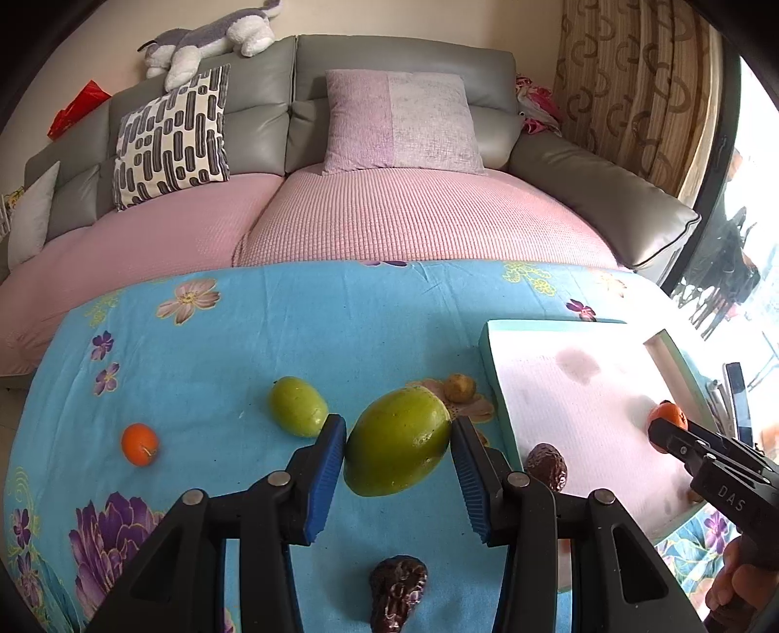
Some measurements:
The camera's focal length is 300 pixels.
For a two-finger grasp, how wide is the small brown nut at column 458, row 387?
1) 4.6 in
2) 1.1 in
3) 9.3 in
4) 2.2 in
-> 2
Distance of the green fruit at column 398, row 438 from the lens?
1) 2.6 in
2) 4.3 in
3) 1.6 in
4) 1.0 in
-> 2
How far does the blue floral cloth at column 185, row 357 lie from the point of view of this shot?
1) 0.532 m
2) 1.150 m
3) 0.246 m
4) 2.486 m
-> 3
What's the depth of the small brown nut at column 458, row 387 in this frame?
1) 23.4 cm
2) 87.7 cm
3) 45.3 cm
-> 1
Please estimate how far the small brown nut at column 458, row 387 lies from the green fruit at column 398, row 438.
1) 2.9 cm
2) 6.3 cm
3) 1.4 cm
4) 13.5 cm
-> 4
